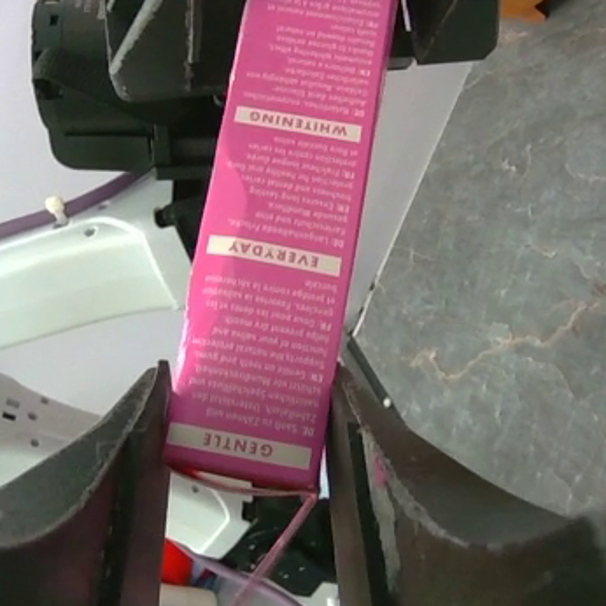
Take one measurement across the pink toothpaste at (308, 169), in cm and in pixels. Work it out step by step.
Real span: about 3.1 cm
Opposite edges: (218, 155), (365, 179)
Apparent span = sqrt((365 - 218)^2 + (179 - 155)^2) = 149 px
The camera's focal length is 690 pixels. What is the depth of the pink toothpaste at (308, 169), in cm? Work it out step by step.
Distance = focal length * real span / apparent span = 690 * 3.1 / 149 = 14.4 cm
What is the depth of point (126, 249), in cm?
32.7
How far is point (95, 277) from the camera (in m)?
0.34
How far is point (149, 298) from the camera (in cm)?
34.5
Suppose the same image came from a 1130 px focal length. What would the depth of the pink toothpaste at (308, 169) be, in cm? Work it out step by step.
Distance = focal length * real span / apparent span = 1130 * 3.1 / 149 = 23.5 cm
